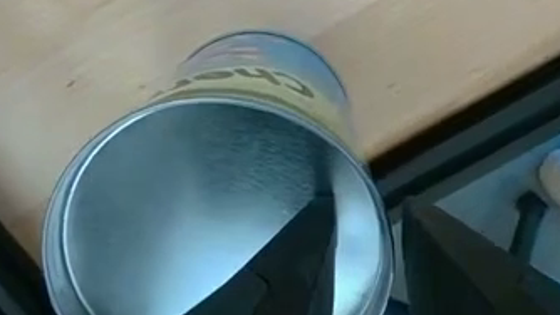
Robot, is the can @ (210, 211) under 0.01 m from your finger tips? nope
